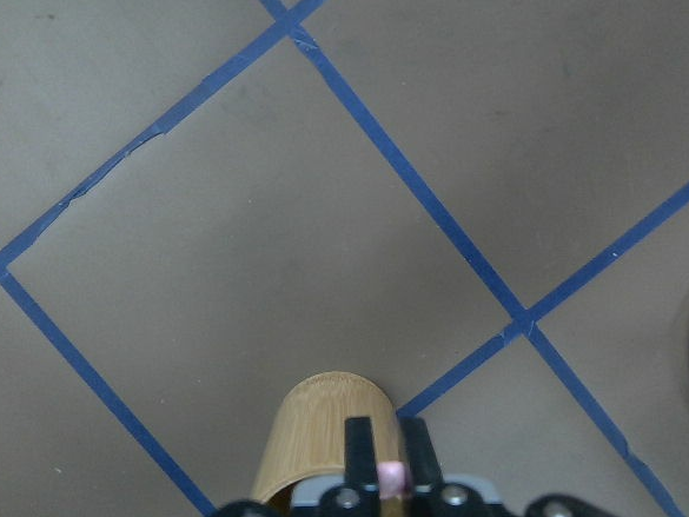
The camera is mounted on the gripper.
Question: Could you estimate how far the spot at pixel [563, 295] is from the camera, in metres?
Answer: 0.346

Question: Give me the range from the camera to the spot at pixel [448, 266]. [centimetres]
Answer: 34.5

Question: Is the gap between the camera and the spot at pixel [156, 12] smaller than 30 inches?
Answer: yes

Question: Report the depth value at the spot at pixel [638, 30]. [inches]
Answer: 12.9

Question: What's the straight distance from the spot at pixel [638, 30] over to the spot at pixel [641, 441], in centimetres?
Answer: 26.1

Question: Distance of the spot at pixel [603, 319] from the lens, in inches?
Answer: 13.7

